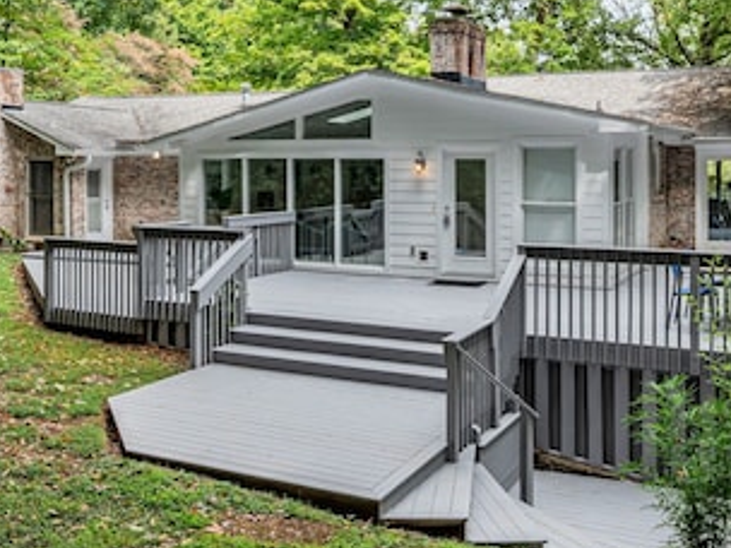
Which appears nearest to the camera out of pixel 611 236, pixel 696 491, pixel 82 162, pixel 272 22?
pixel 696 491

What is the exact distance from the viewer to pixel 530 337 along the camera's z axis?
9.06 metres

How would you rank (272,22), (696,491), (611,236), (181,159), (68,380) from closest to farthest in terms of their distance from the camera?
(696,491) → (68,380) → (611,236) → (181,159) → (272,22)

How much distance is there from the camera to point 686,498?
17.0 ft

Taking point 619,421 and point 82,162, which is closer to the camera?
point 619,421

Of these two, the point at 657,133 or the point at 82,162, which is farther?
the point at 82,162

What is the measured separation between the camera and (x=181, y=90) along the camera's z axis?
2958cm

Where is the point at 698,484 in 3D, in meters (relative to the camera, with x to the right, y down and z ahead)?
(2.00, 1.25, 5.03)

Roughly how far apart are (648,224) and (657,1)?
28.9 ft

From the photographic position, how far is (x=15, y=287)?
13.0 metres

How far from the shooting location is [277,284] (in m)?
12.0

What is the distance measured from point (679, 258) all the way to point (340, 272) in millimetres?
5749

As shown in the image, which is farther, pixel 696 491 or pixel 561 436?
pixel 561 436

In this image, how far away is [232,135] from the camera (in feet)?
44.7

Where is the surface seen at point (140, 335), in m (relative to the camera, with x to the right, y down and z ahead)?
(-2.81, 0.75, 10.61)

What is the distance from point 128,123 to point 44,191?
3086mm

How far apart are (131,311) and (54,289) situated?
1279mm

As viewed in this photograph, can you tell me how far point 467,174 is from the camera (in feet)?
40.0

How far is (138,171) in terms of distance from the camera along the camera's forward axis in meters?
18.2

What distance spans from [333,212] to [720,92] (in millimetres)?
6934

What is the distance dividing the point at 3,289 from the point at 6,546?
8820mm

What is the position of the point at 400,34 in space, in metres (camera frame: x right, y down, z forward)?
(0.90, -6.14, 21.07)

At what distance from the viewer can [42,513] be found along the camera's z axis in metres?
5.14
